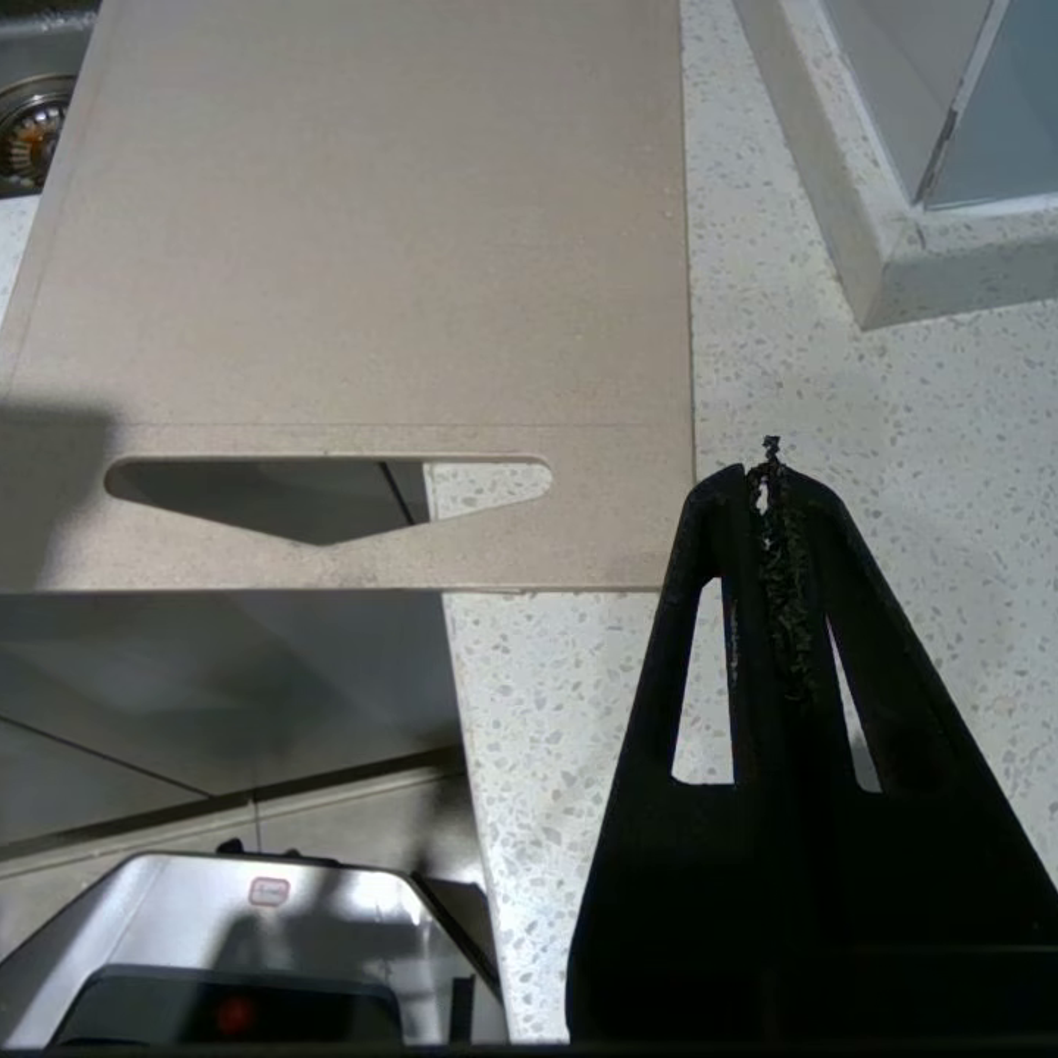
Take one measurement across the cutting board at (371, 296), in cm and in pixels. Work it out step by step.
True size ~ 24.9 cm
Endpoints: (12, 296), (686, 296)
Size in the image = 686 - 12 = 674 px
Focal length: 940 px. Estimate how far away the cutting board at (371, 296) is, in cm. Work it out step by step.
Depth = focal length * true size / size in the image = 940 * 24.9 / 674 = 34.7 cm
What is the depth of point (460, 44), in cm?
40.2
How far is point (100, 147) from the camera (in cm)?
37.1
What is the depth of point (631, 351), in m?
0.343
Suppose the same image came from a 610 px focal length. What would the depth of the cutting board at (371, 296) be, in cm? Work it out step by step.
Depth = focal length * true size / size in the image = 610 * 24.9 / 674 = 22.5 cm
